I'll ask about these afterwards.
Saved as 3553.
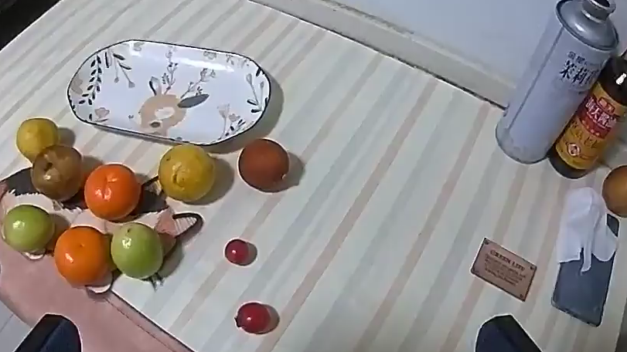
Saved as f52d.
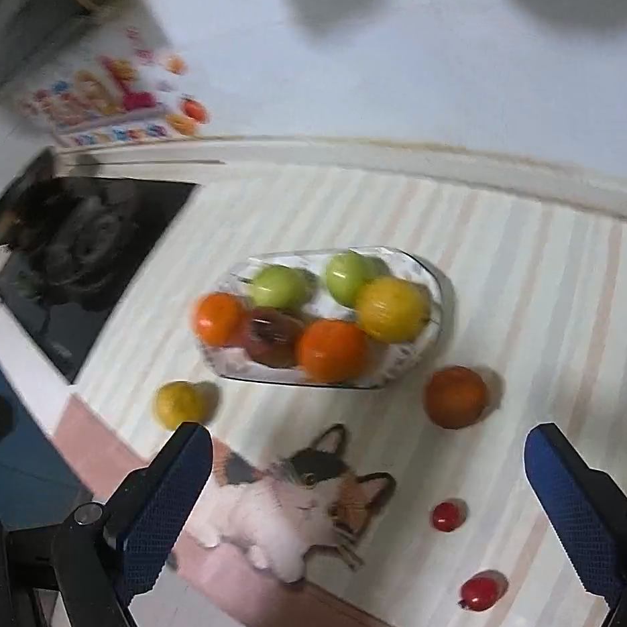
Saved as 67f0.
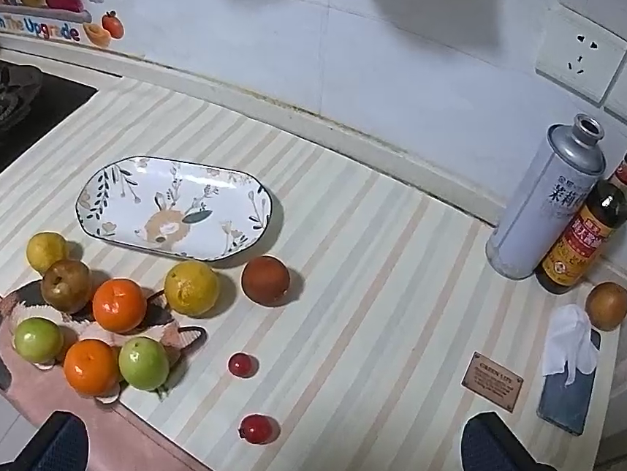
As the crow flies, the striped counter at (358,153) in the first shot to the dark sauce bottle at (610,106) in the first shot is 0.310 meters.
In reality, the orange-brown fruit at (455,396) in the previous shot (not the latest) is 0.056 meters wide.
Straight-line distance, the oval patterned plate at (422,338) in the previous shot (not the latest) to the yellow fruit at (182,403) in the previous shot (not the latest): 0.254 meters.
